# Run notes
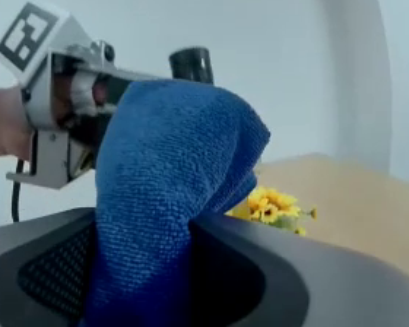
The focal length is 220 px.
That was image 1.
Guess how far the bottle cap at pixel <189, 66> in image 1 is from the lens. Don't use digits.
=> sixteen centimetres
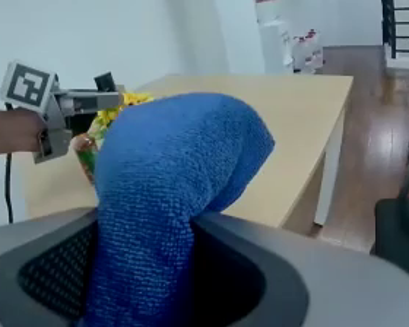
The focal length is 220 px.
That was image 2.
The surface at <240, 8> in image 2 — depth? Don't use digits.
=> one hundred thirty-three centimetres
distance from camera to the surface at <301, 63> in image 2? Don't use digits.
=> two hundred sixty-one centimetres
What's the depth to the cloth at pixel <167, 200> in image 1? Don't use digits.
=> nine centimetres
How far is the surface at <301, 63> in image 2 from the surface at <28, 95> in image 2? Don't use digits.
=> three hundred four centimetres
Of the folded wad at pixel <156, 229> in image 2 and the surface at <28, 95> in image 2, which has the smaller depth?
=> the folded wad at pixel <156, 229> in image 2
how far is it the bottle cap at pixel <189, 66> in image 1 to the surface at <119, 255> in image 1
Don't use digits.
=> thirteen centimetres
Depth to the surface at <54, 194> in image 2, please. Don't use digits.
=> forty-nine centimetres
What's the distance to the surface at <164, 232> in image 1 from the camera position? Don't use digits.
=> nine centimetres
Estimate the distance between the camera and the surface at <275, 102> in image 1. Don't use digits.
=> one hundred six centimetres
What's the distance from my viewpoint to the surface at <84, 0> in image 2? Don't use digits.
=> seventy-five centimetres
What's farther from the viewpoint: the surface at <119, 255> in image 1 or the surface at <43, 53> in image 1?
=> the surface at <43, 53> in image 1
